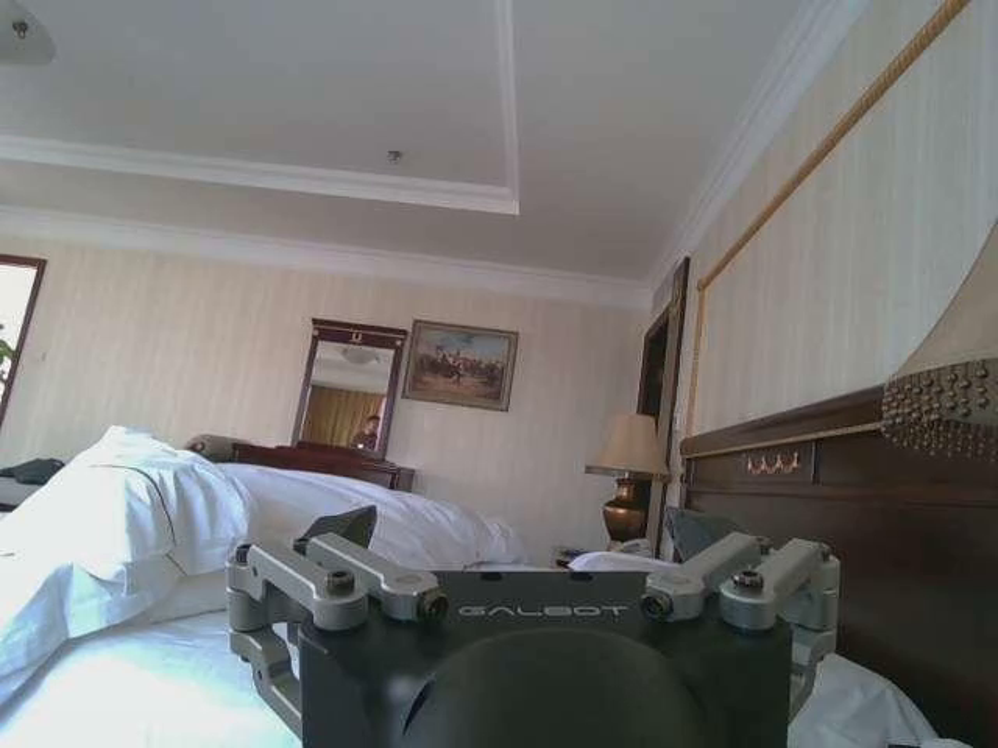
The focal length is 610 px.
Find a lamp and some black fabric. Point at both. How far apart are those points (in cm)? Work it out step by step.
Lamp: pixel (632, 458), depth: about 295.9 cm
Black fabric: pixel (36, 471), depth: about 407.0 cm
Difference across the image: about 375.0 cm
Depth difference = 407.0 - 295.9 = 111.1 cm
Distance = sqrt(difference across the image^2 + depth difference^2) = sqrt(375.0^2 + 111.1^2) = 391.1 cm
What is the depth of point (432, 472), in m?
4.38
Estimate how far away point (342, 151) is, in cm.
347.9
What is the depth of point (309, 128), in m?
3.26
